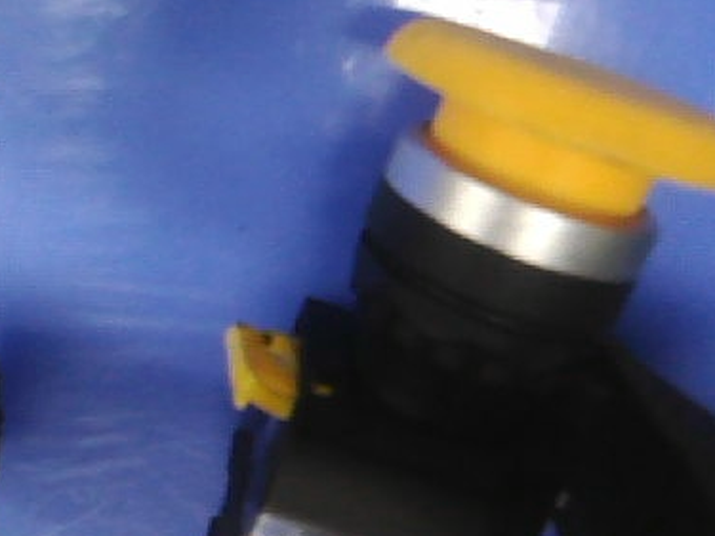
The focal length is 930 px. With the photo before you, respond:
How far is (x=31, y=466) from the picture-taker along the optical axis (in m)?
0.134

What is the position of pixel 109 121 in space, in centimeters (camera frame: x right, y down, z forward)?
(-3.3, -1.9, 12.0)

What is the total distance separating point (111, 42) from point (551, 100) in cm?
6.0

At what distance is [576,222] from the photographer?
0.303 feet

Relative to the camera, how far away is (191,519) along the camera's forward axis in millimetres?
137

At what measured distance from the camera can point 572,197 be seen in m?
0.092

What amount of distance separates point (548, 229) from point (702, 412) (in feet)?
0.077

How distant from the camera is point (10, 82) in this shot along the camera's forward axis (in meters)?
0.118

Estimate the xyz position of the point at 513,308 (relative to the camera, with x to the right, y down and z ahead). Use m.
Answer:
(0.015, 0.004, 0.095)

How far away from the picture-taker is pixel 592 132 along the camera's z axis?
8.6 centimetres

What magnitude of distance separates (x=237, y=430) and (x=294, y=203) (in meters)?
0.032

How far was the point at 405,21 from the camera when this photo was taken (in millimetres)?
118

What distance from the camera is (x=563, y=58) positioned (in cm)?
10.6

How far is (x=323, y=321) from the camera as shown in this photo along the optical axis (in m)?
0.119

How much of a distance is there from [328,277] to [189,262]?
0.062ft

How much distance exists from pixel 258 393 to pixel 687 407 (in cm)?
4.3

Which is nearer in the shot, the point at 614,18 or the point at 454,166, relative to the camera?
the point at 454,166

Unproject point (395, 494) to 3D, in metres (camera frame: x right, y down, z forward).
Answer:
(0.004, 0.024, 0.102)

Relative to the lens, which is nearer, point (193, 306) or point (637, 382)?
point (637, 382)

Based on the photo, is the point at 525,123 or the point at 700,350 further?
the point at 700,350
